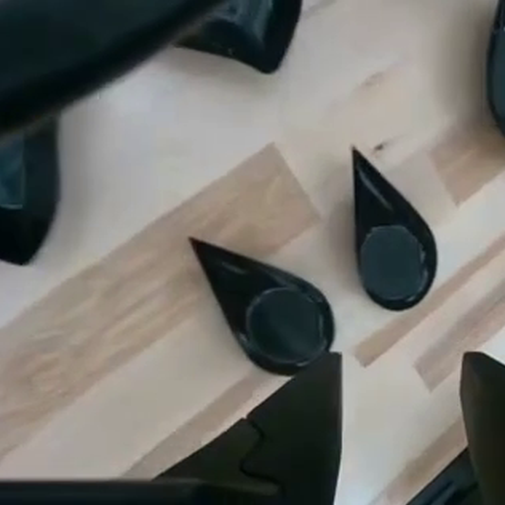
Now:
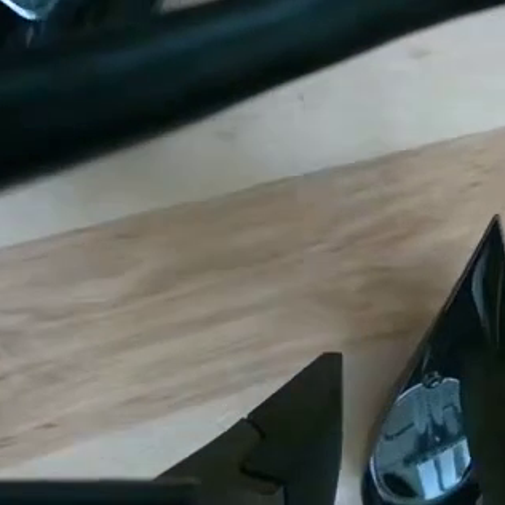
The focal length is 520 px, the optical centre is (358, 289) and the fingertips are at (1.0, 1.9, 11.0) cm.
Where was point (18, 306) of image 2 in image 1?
[52, 325]
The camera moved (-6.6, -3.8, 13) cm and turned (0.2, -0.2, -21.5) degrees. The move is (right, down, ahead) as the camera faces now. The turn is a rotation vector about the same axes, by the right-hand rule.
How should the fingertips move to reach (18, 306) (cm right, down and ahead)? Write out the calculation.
Same point in image 1: (52, 325)
Lens distortion: small
With the camera's turn undone = (52, 325) rotated by (-0.2, 0.2, 21.5) degrees = (62, 213)
Parallax in y = 213 − 306 = -93 px
Pixels from centre = 213 − 289 = -76 px
Depth = (focal length × move down − pixels from centre × move ahead) / parallax = (520 × (-3.8) − (-76) × 13) / (-93) = (-1976 − (-988)) / (-93) = -988 / (-93) = 10.6 cm
Right of the camera = (x − centre x) × depth / focal length = (18 − 358) × 10.6 / 520 = -6.9 cm
Down from the camera = (y − centre y) × depth / focal length = (306 − 289) × 10.6 / 520 = 0.3 cm
Offset = (right, down, depth) − fingertips = (-6.9, 0.3, 10.6) − (1.0, 1.9, 11.0) = (-7.9, -1.6, -0.4) cm
Would closing now pinch that exact spot? no
